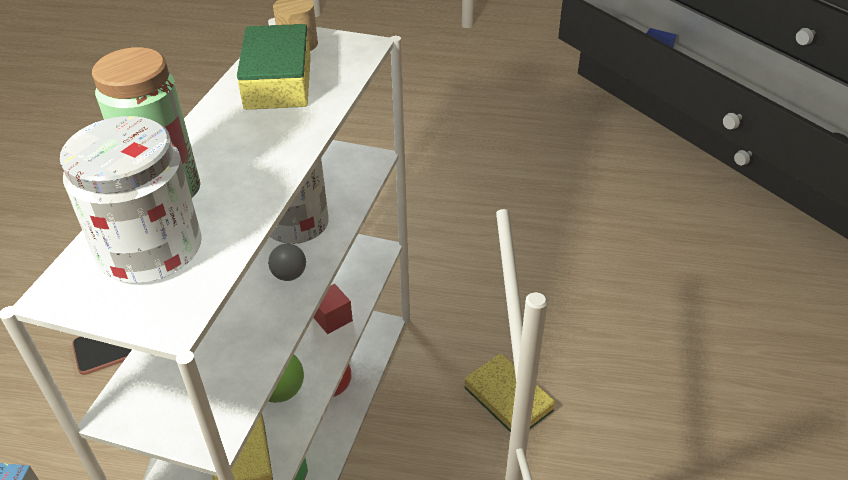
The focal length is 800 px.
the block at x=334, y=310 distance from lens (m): 0.989
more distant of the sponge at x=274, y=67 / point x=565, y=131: point x=565, y=131
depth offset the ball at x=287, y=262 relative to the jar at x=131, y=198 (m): 0.257
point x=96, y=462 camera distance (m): 0.755
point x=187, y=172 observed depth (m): 0.681
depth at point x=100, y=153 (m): 0.578
